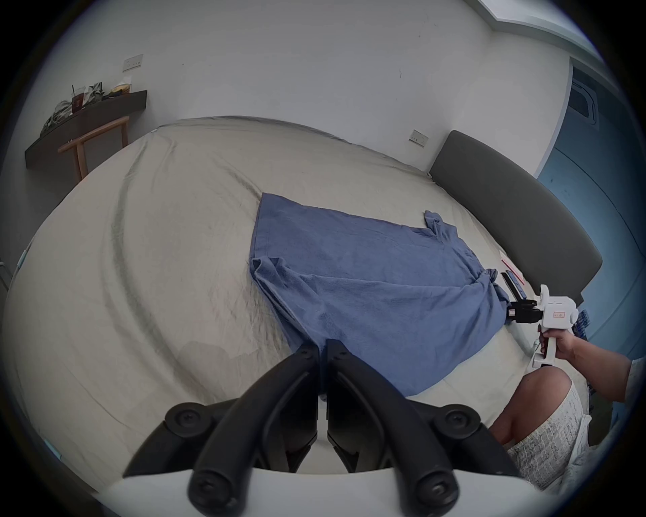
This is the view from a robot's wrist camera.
Prompt: Which is the far one, pixel column 438, row 256 or pixel column 201, row 141?
[a] pixel column 201, row 141
[b] pixel column 438, row 256
Response: [a] pixel column 201, row 141

Prompt: Which has more distance from the camera: pixel column 403, row 106 or pixel column 286, row 325?
[a] pixel column 403, row 106
[b] pixel column 286, row 325
Response: [a] pixel column 403, row 106

Prompt: Depth of pixel column 385, row 108 from the viewer?
[a] 68.7 cm
[b] 101.1 cm
Response: [b] 101.1 cm

Prompt: Tell me how far into the scene pixel column 350, row 308 sits, measured from the camera.
[a] 40.0 cm
[b] 24.0 cm
Response: [b] 24.0 cm

Prompt: What's the distance from my viewpoint to pixel column 215, row 137?
[a] 7.2 cm
[b] 28.6 cm
[c] 14.3 cm
[d] 57.2 cm
Response: [d] 57.2 cm

Prompt: How far apart are pixel column 438, row 256 and pixel column 215, row 137 in real space, point to point?
[a] 41.6 cm
[b] 86.2 cm
[c] 20.1 cm
Response: [b] 86.2 cm

Prompt: Taking depth into account, what's the distance between pixel column 385, row 108 and pixel column 350, row 308?
[a] 70.0 cm
[b] 140.1 cm
Response: [b] 140.1 cm

